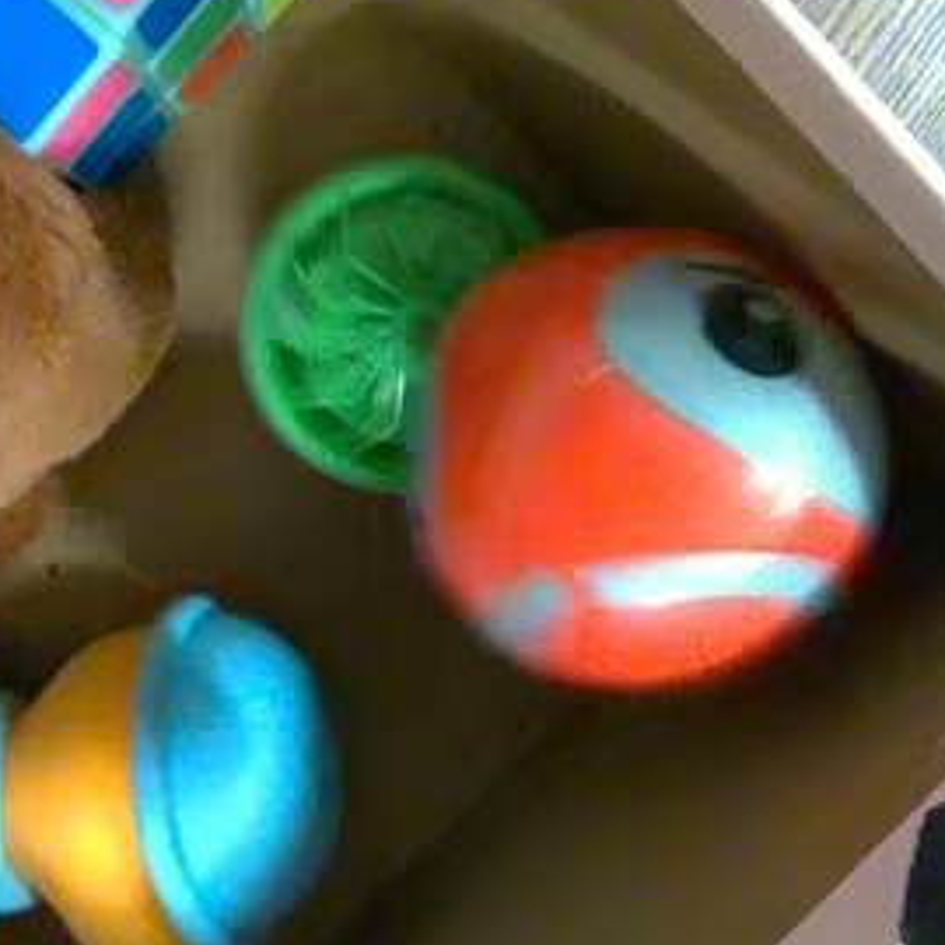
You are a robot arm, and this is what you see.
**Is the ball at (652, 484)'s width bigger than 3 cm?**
Yep

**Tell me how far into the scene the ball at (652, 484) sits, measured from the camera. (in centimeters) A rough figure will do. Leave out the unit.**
13

